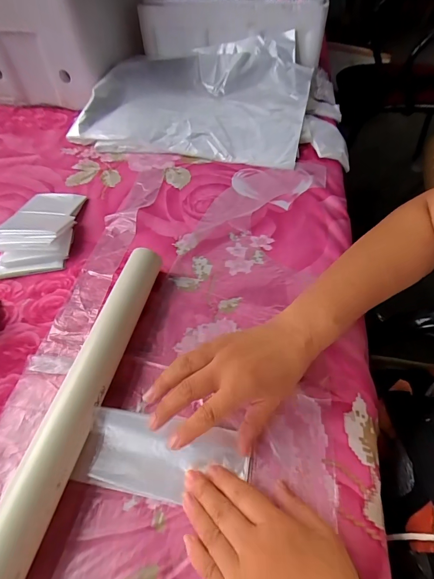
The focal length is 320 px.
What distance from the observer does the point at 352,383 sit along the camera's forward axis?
32.3cm

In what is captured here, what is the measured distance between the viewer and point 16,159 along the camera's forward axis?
57.8cm

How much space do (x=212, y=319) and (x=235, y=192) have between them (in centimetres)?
23.9

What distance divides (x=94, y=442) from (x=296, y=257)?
308 mm

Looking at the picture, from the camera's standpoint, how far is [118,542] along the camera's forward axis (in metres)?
0.245

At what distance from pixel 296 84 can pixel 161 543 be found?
0.794 m

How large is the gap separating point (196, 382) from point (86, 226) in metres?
0.318

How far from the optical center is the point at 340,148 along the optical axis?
1.907 ft

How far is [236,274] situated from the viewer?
1.343 ft

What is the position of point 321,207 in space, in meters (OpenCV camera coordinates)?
(0.156, -0.122, 0.484)

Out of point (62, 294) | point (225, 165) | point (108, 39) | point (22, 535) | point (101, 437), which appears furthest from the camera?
point (108, 39)

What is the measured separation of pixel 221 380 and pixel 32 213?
37.8 cm

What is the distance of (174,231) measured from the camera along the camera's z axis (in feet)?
1.506

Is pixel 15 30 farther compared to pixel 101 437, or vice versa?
pixel 15 30

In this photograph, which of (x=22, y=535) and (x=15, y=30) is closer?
(x=22, y=535)

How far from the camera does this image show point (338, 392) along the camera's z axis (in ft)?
1.032

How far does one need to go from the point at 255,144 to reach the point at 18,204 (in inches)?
16.00

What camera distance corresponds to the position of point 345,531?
24.7cm

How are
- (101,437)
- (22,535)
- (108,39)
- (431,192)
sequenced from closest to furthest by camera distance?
(22,535), (101,437), (431,192), (108,39)

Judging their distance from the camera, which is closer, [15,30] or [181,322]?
[181,322]

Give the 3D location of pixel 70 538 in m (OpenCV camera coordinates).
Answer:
(-0.111, 0.189, 0.246)

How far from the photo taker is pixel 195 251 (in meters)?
0.433

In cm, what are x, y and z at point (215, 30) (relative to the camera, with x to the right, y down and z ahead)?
(-0.3, -55.4, 69.3)
